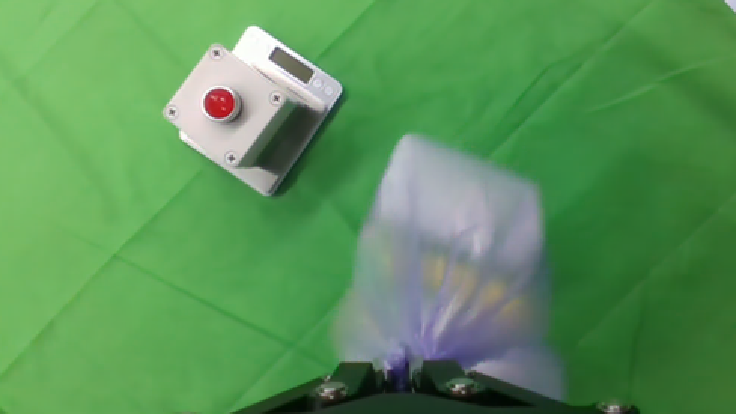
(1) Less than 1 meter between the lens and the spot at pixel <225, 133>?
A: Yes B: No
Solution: A: Yes
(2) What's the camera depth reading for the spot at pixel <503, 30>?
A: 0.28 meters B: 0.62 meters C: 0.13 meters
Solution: B: 0.62 meters
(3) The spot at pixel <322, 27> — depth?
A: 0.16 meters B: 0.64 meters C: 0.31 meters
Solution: B: 0.64 meters
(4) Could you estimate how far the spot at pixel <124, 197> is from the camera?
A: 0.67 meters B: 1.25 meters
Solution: A: 0.67 meters
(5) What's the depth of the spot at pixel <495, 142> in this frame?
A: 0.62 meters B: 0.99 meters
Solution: A: 0.62 meters
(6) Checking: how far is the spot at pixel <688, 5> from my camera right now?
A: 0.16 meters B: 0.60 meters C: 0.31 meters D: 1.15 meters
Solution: B: 0.60 meters
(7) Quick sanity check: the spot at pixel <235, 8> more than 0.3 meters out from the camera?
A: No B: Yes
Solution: B: Yes
